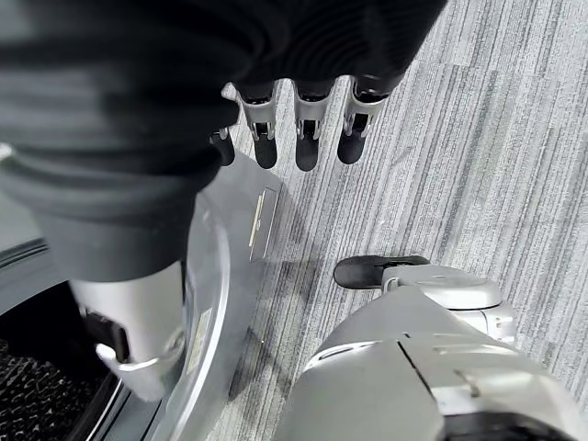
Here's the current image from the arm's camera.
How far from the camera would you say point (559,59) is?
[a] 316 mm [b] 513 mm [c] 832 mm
b
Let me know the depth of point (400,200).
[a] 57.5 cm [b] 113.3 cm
a
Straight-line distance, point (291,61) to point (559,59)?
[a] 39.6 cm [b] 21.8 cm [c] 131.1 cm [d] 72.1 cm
d
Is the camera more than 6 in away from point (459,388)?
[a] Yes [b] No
b
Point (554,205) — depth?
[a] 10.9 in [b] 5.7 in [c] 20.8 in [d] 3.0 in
c
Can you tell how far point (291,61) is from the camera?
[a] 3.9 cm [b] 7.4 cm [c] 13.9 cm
b
